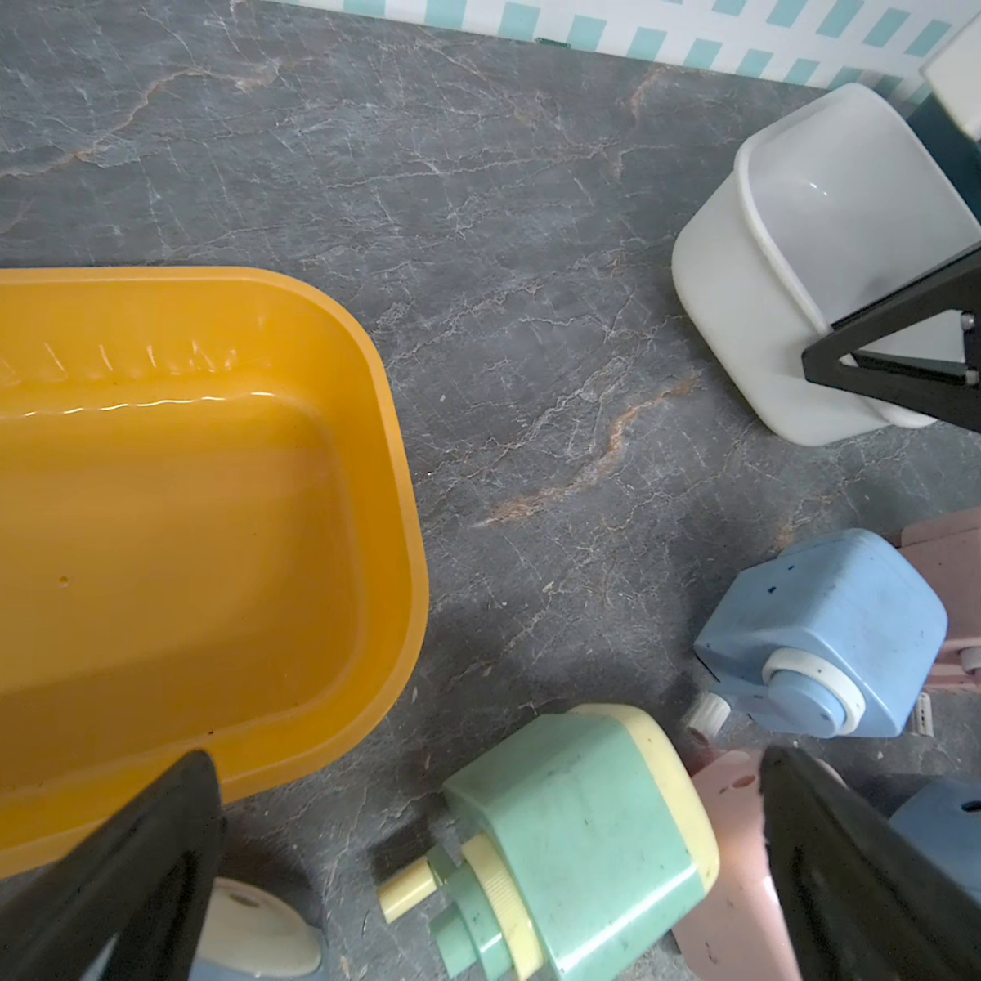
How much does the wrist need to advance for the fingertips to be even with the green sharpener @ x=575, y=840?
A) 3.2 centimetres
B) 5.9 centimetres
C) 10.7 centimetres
A
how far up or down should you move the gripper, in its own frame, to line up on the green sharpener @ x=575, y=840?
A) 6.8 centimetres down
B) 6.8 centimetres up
A
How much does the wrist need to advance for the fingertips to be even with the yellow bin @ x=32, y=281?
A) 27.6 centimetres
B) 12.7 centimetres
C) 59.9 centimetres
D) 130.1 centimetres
B
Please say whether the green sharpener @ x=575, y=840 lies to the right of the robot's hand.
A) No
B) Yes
B
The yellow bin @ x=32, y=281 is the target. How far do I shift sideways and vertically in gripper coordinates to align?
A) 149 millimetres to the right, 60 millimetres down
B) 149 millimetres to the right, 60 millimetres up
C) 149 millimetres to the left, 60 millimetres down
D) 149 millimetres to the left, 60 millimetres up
D
